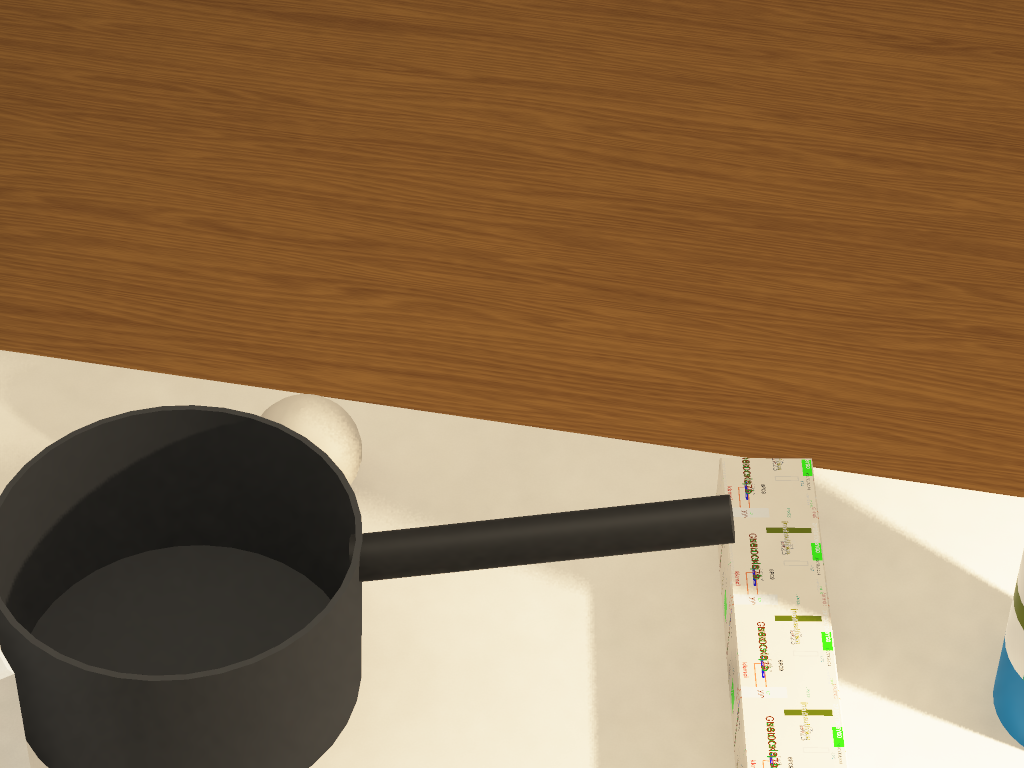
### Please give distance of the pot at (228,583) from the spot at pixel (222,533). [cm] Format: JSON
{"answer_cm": 3}

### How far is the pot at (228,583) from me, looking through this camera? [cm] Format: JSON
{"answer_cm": 130}

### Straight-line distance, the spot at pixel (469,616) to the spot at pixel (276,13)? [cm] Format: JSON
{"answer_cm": 169}

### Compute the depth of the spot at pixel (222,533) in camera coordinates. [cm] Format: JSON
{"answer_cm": 131}

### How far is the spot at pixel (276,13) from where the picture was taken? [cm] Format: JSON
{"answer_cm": 288}

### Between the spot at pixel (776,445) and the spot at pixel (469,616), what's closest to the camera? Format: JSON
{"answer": "spot at pixel (469,616)"}

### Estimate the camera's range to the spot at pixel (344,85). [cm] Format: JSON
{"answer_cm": 279}

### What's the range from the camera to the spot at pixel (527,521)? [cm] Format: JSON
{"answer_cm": 119}

